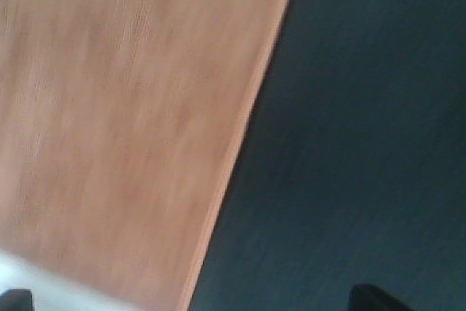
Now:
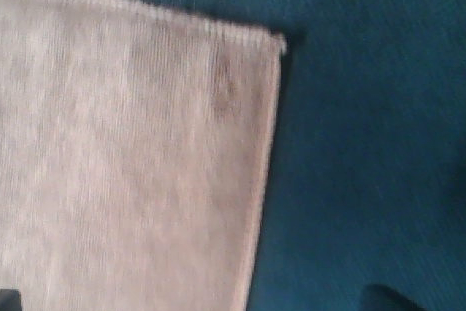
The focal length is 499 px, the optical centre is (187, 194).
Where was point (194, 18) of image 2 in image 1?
out of view
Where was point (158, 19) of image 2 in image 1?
out of view
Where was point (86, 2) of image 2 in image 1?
out of view
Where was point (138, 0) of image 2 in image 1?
out of view
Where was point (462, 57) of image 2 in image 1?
out of view
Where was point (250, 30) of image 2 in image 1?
out of view
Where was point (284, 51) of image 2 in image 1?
out of view
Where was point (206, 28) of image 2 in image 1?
out of view
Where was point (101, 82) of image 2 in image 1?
out of view
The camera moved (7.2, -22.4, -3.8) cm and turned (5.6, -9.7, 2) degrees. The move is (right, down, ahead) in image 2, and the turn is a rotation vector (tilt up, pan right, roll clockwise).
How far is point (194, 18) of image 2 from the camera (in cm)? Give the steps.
Match in image 1: out of view, so can't triangulate
Depth by eye ~ 18.2 cm
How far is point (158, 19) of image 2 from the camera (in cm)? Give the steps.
Match in image 1: out of view, so can't triangulate
Depth by eye ~ 18.8 cm
